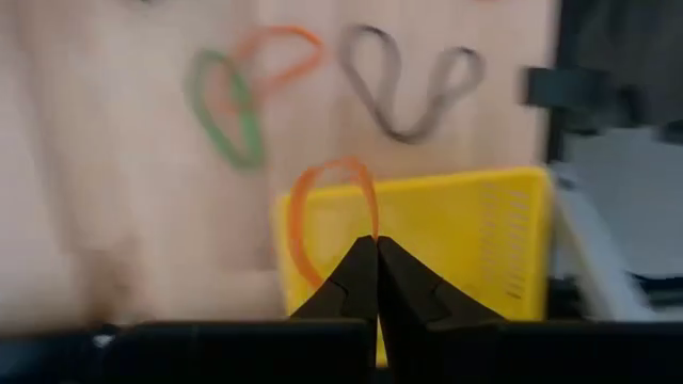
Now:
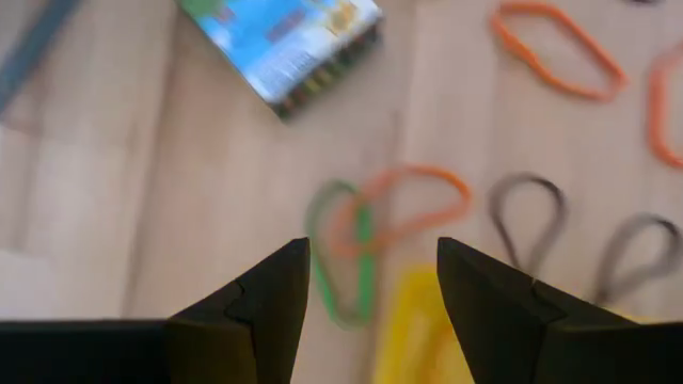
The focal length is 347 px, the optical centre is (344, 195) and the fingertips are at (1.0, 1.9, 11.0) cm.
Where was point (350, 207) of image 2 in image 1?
[224, 73]
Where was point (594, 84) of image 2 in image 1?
out of view
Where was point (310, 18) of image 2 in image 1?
out of view
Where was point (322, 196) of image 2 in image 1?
[197, 67]
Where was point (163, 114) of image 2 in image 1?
out of view
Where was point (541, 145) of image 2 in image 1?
out of view
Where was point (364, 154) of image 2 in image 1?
[225, 21]
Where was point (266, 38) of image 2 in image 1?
out of view
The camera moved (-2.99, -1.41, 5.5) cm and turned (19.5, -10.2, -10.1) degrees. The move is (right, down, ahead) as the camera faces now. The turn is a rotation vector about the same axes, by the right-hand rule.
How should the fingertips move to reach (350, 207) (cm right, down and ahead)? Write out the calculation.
Same point in image 1: (224, 73)
Lens distortion: small
Without the rotation = (224, 73) rotated by (-19.5, 10.2, 10.1) degrees = (306, 186)
Parallax in x = 306 − 350 = -44 px
Pixels from centre = 306 − 344 = -38 px
Depth = (focal length × move right − pixels from centre × move ahead) / parallax = (347 × (-2.99) − (-38) × 5.5) / (-44) = (-1037.53 − (-209)) / (-44) = -828.53 / (-44) = 18.8 cm
Right of the camera = (x − centre x) × depth / focal length = (350 − 344) × 18.8 / 347 = 0.3 cm
Down from the camera = (y − centre y) × depth / focal length = (207 − 195) × 18.8 / 347 = 0.7 cm
Offset = (right, down, depth) − fingertips = (0.3, 0.7, 18.8) − (1.0, 1.9, 11.0) = (-0.7, -1.2, 7.8) cm
Would closing now pinch that exact spot? no
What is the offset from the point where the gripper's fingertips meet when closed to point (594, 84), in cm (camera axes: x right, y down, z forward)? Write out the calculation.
Same point in image 1: out of view, so can't triangulate
Depth ≈ 18.7 cm
Right of the camera ≈ 13.7 cm
Down from the camera ≈ -6.1 cm
Offset = (right, down, depth) − fingertips = (13.7, -6.1, 18.7) − (1.0, 1.9, 11.0) = (12.7, -8.0, 7.7) cm
Would closing now pinch that exact spot? no
